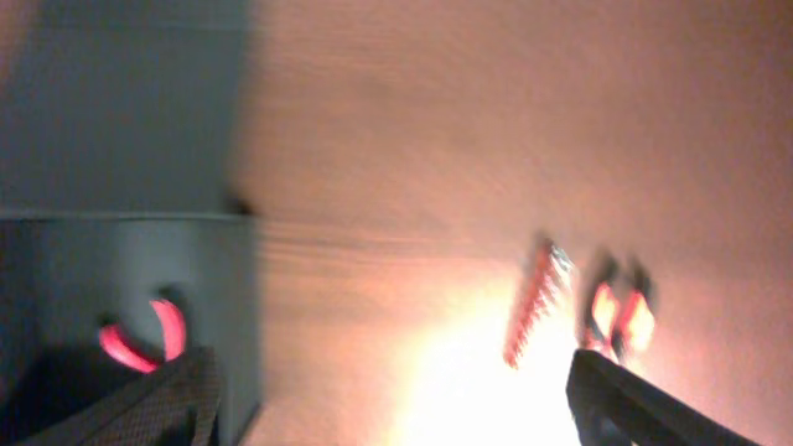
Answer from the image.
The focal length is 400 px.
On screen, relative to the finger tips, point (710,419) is lower.
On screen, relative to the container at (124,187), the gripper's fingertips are lower.
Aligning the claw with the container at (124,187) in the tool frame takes 0.195 metres left and 0.026 metres down.
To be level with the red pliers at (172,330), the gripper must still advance 0.217 metres.
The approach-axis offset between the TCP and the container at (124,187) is 0.198 metres.
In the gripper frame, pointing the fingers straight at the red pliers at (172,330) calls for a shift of 0.202 metres left and 0.170 metres down.
